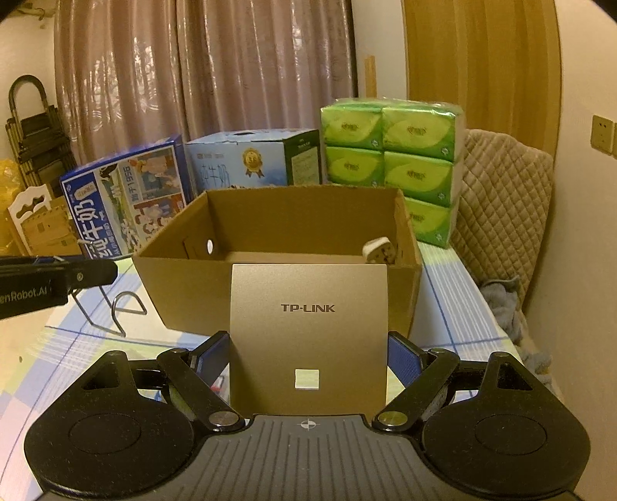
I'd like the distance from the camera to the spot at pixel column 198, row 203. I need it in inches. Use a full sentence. The camera sees the spot at pixel column 198, row 203 at a depth of 17.6 inches.
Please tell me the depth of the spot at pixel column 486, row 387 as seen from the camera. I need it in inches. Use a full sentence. The spot at pixel column 486, row 387 sits 2.4 inches from the camera.
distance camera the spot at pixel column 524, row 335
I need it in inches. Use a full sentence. The picture puts the spot at pixel column 524, row 335 at a depth of 24.7 inches.
